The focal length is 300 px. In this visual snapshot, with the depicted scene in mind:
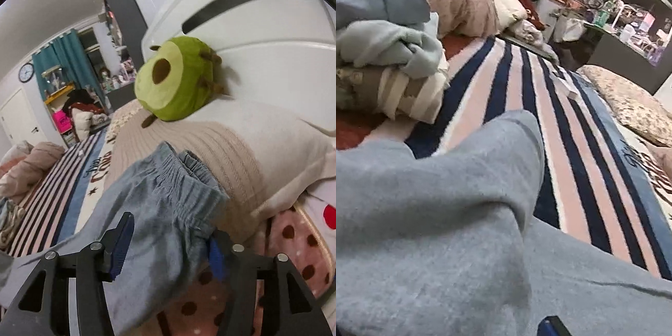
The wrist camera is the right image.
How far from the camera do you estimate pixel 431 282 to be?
113 millimetres

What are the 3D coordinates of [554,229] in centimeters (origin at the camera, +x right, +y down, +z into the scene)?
(4.8, 5.5, 27.1)

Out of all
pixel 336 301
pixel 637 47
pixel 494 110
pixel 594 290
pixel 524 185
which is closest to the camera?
pixel 336 301

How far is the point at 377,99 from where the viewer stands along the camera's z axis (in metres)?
0.268

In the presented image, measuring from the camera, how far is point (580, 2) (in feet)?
8.190

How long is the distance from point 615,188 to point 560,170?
119 mm

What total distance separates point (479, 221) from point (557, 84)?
0.845 m

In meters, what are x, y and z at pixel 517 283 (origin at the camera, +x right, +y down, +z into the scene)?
(0.008, 0.056, 0.140)

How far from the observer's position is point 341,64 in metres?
0.251

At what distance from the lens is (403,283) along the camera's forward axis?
0.111 metres

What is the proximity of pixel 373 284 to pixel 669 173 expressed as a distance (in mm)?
775

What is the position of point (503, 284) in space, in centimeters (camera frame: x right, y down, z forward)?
(0.1, 5.2, 12.9)

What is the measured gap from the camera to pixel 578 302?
8.32 inches

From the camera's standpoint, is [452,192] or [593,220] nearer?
[452,192]

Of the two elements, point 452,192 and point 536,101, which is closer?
point 452,192

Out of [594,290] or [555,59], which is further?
[555,59]

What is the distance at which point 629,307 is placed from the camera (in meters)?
0.232

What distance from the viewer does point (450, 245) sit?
12.7cm

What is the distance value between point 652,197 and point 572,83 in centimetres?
62.6

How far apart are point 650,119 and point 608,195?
62.1 centimetres

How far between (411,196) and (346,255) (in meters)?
0.042

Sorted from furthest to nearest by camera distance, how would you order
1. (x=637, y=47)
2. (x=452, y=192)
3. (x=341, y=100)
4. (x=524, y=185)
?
1. (x=637, y=47)
2. (x=341, y=100)
3. (x=524, y=185)
4. (x=452, y=192)

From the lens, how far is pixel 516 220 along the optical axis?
148mm
